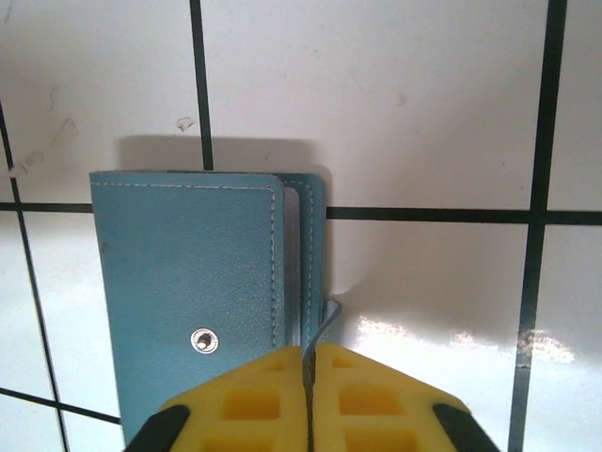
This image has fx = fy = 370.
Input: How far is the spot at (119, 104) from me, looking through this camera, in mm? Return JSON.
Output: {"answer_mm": 134}
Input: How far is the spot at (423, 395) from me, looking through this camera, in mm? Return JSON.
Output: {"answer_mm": 65}
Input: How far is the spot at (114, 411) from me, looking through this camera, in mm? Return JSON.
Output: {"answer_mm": 171}
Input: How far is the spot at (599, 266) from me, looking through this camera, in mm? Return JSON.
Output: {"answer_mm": 95}
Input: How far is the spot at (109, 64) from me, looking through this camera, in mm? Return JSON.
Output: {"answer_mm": 132}
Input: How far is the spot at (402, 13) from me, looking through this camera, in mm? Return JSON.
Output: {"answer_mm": 98}
